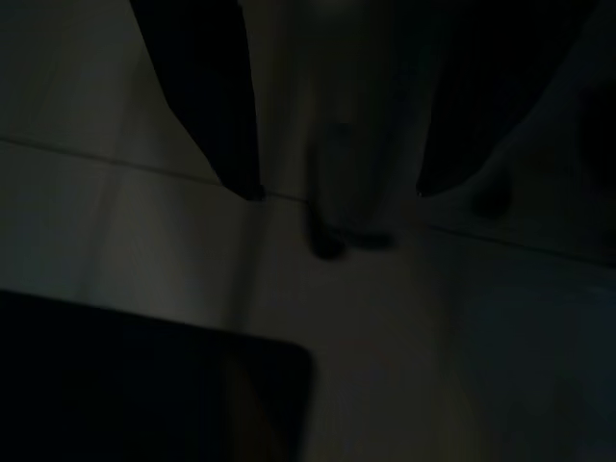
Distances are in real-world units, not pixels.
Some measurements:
Pixel (255,240) and pixel (302,434) sit about thirty-three centimetres from each other.
The range from the camera to pixel (255,240) is sixty-four centimetres.
The Euclidean distance from pixel (124,186) to pixel (125,134) measures nine centimetres.
The straight-line distance between pixel (330,263) and pixel (113,149) is forty-two centimetres.
Pixel (330,263) lies at roughly sixty-four centimetres from the camera.
The distance from the camera to pixel (125,134) is sixty-six centimetres.
Pixel (113,149) appears at a camera distance of sixty-five centimetres.
